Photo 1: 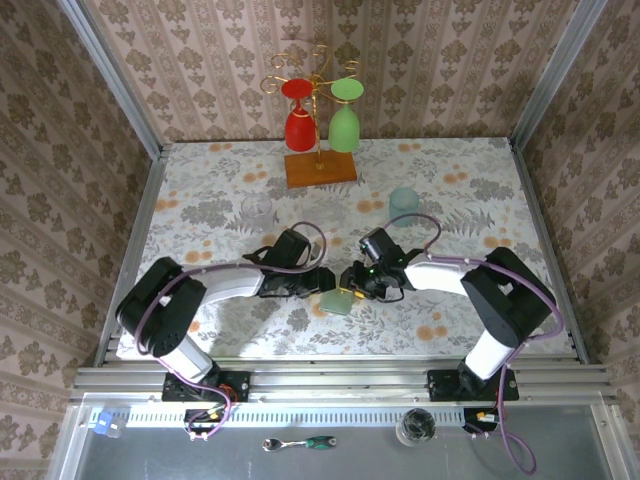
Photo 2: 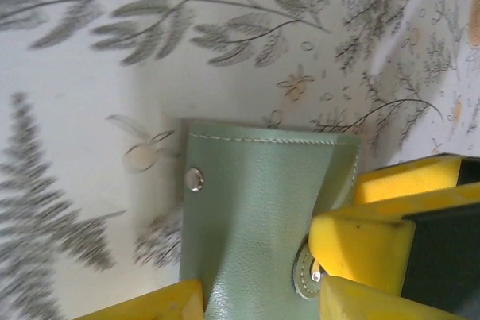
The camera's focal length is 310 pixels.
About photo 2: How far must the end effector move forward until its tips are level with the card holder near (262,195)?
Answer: about 15 millimeters
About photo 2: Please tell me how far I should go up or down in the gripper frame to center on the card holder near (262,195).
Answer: up 26 millimeters
